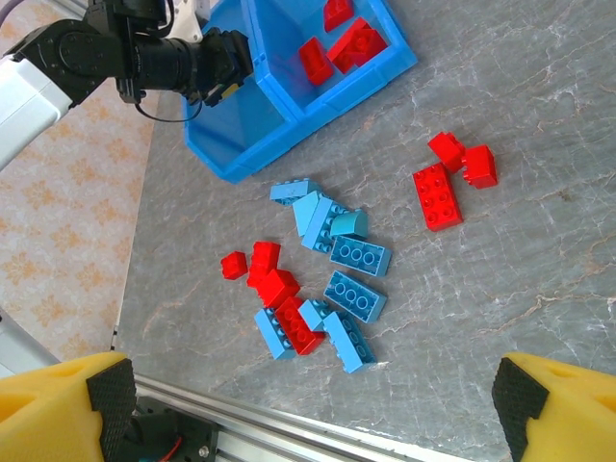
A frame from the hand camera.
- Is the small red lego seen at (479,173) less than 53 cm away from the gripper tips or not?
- Yes
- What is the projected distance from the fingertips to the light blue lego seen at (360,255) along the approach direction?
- About 29.0 cm
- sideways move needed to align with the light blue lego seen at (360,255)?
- 5.3 cm right
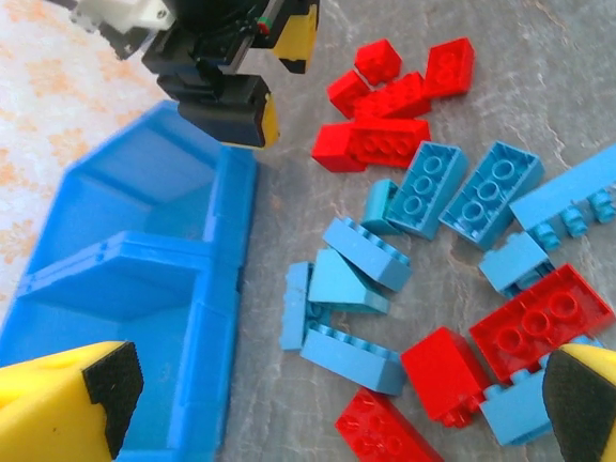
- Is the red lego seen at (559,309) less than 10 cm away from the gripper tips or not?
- No
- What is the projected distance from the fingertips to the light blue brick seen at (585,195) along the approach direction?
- About 13.0 cm
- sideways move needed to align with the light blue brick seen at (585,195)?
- 12.5 cm right
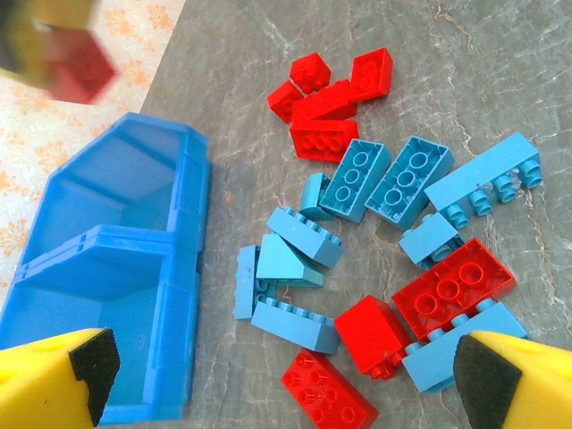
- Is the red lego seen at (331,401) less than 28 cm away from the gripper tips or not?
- Yes
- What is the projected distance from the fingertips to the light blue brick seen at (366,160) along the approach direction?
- About 20.5 cm
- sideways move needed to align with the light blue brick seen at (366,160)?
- 6.4 cm right
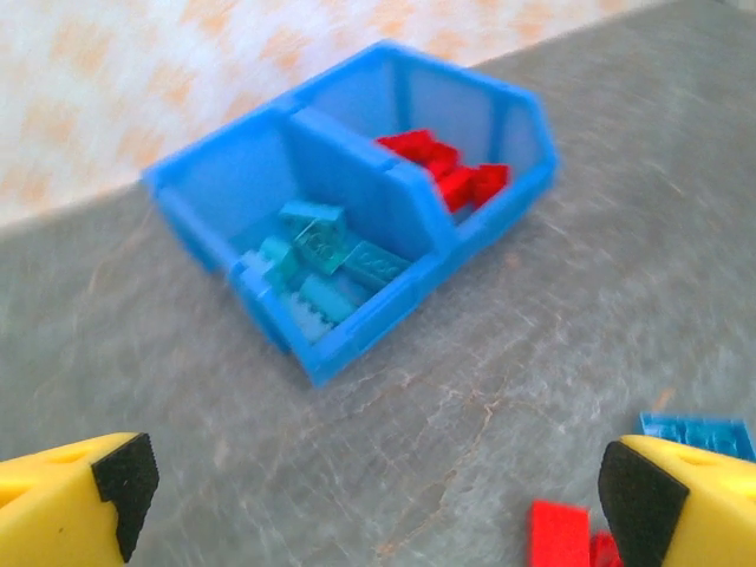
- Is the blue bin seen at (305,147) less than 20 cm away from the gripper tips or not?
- No
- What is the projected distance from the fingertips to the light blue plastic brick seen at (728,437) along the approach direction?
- About 16.1 cm
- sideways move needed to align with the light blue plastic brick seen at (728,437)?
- 22.8 cm right
